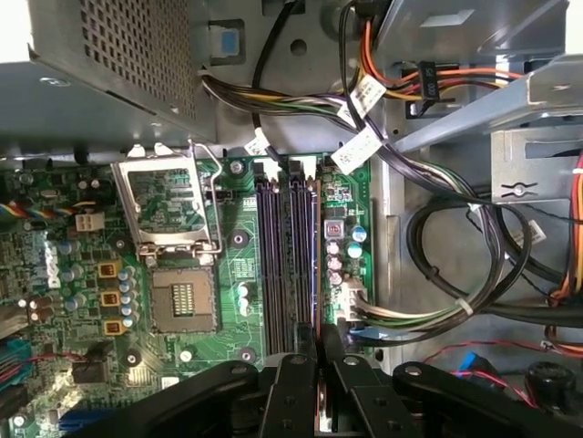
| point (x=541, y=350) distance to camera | 225 mm. |
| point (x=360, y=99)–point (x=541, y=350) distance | 193 mm. |
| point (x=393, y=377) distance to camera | 106 mm. |
